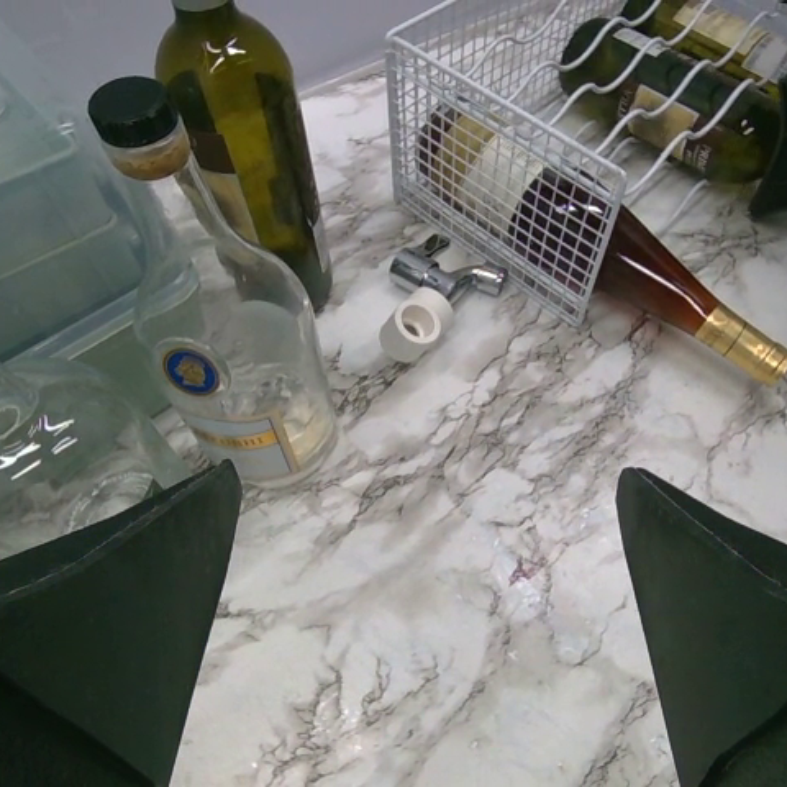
Input: Which direction, right or left from the camera's perspective, does the olive-green wine bottle @ [223, 66] travel if someone pushes it directly toward the gold cap @ [725, 332]?
Output: Right
Input: Interpolating halfway from the gold cap @ [725, 332] toward the black cap @ [131, 110], is the new point to the right or left of where you started?
Output: Left
Input: To make 'the black cap @ [131, 110] is ___ the camera than the olive-green wine bottle @ [223, 66]' false, which would you put in the blank, farther from or closer to?
Output: Farther from
Input: If the gripper closed right now aiming at the olive-green wine bottle @ [223, 66], on which side of the olive-green wine bottle @ [223, 66], from the camera's view, would the gripper close, right or left?
Output: Right
Input: Which way, left or right, is the correct direction to pan the camera to centre the black cap @ [131, 110]?
Output: Left
